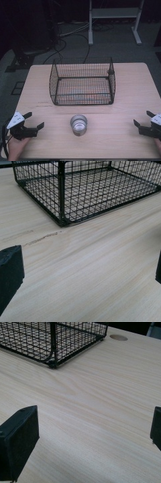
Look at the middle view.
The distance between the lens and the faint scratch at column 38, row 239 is 21 cm.
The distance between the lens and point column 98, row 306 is 15 cm.
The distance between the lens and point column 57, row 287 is 16 cm.
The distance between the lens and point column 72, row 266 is 18 cm.
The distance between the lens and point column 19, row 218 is 24 cm.
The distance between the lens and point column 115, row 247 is 22 cm.
